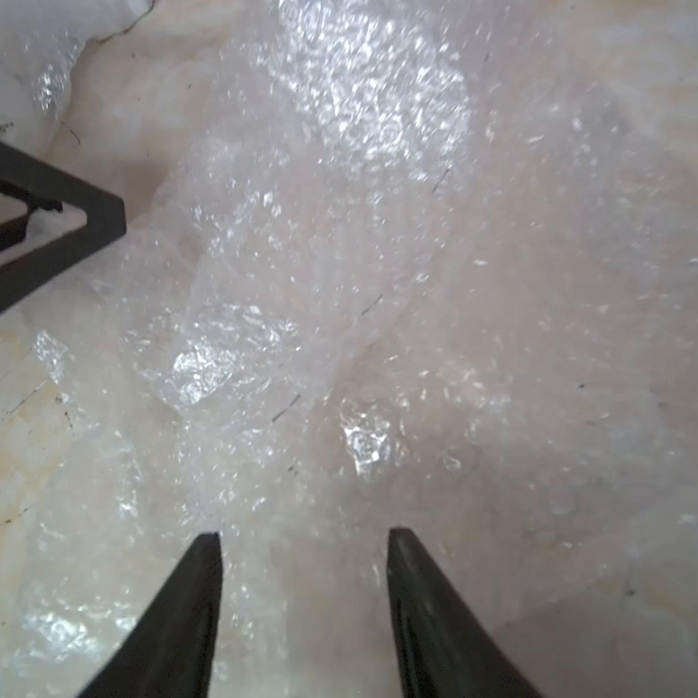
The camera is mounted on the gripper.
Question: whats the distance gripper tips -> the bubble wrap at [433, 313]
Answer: 10.9 centimetres.

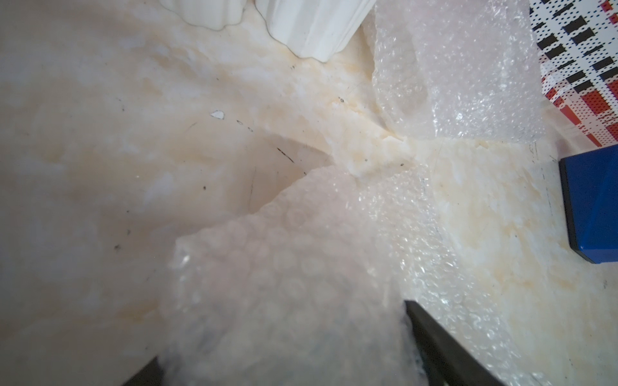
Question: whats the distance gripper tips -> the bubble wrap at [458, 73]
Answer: 18.6 centimetres.

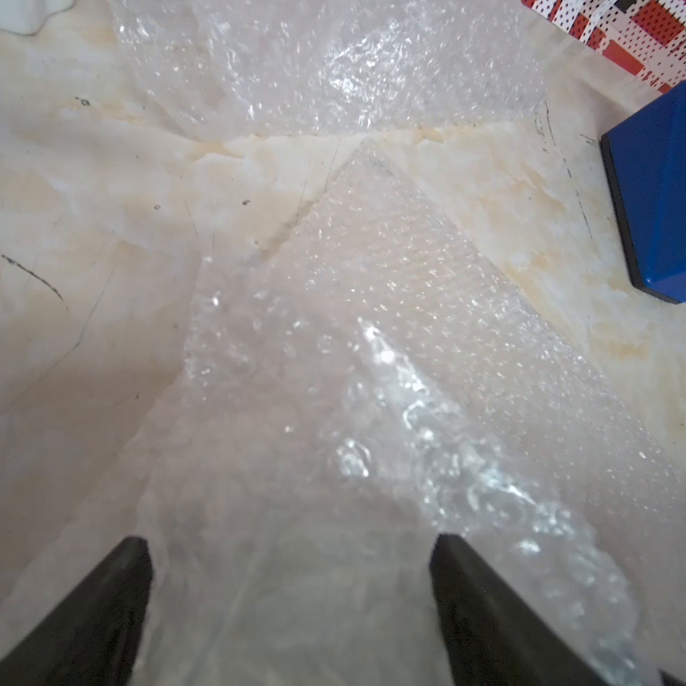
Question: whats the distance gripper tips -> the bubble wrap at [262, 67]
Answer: 15.3 centimetres.

